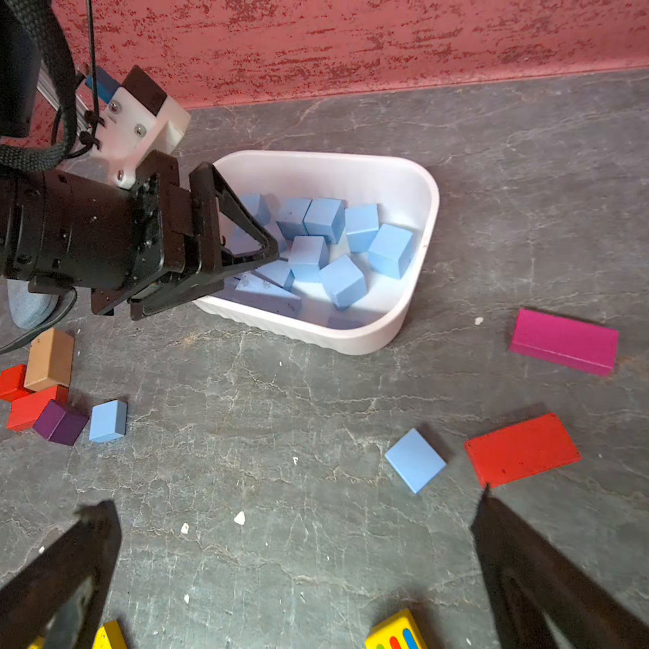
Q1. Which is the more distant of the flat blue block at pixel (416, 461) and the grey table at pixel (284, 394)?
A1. The grey table

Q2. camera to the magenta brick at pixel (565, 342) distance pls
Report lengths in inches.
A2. 10.1 inches

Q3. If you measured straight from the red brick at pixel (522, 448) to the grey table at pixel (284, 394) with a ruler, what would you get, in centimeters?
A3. 17.8 centimeters

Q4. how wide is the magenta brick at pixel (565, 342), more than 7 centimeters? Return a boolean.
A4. False

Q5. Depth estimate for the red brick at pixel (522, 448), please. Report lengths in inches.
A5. 9.3 inches

